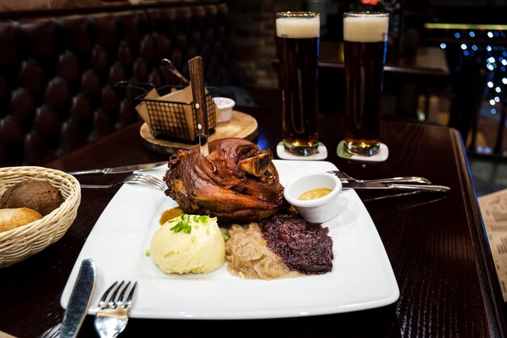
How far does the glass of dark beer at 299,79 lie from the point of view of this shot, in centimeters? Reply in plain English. From where the picture was taken, the glass of dark beer at 299,79 is about 88.8 centimeters away.
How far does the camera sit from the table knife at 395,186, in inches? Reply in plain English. Along the camera's viewing axis, the table knife at 395,186 is 30.8 inches out.
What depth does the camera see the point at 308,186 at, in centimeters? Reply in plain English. The distance from the camera to the point at 308,186 is 74.7 centimeters.
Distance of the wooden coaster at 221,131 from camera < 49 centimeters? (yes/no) No
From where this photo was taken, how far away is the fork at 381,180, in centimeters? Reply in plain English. Seen from the camera, the fork at 381,180 lies at a depth of 80.9 centimeters.
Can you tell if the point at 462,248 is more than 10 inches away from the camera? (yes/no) Yes
